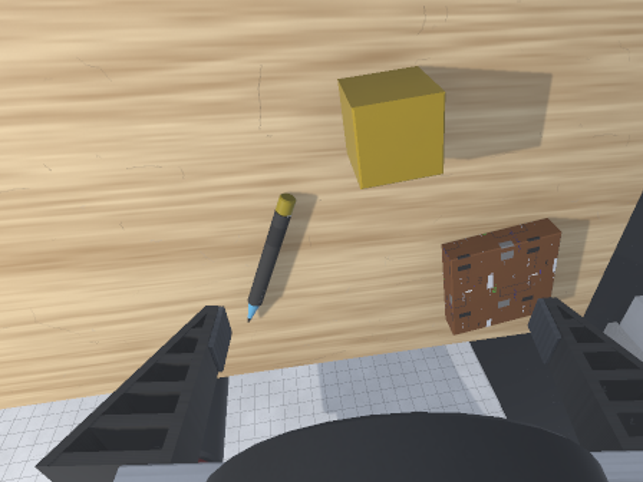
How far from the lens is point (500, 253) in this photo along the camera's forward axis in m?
0.31

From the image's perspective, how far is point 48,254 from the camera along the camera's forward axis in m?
0.29

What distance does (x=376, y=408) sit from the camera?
2.138ft

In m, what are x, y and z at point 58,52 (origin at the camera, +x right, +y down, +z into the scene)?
(-0.131, -0.095, 0.214)

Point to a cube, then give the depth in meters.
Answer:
(393,125), 0.207 meters

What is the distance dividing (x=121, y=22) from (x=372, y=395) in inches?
23.74

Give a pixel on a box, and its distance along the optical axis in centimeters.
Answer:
[498,274], 32.5 centimeters

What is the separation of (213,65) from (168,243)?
127mm

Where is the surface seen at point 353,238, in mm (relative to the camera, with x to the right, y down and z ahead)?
(25, -2, 312)

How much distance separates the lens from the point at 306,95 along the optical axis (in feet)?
0.79

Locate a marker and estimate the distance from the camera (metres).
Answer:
(270, 251), 0.295 metres

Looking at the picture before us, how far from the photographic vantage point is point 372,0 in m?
0.21

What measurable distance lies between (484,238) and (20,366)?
0.37 metres

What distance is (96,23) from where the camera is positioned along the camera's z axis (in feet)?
0.68

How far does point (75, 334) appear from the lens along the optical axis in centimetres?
33.8

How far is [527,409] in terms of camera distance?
2.34 meters

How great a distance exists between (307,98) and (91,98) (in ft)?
0.38
